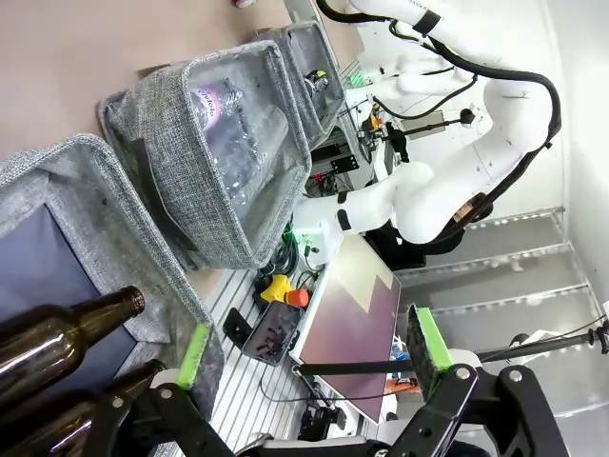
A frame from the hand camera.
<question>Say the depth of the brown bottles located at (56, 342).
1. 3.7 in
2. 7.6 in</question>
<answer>2. 7.6 in</answer>
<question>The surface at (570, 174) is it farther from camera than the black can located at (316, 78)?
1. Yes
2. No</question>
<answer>1. Yes</answer>
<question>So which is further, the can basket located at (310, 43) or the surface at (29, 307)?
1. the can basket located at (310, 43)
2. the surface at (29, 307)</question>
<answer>1. the can basket located at (310, 43)</answer>
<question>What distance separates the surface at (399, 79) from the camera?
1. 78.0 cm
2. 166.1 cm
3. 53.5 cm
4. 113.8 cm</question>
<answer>2. 166.1 cm</answer>
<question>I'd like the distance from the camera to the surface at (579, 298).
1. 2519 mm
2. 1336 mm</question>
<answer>1. 2519 mm</answer>
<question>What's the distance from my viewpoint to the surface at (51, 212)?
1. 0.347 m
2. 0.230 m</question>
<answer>2. 0.230 m</answer>
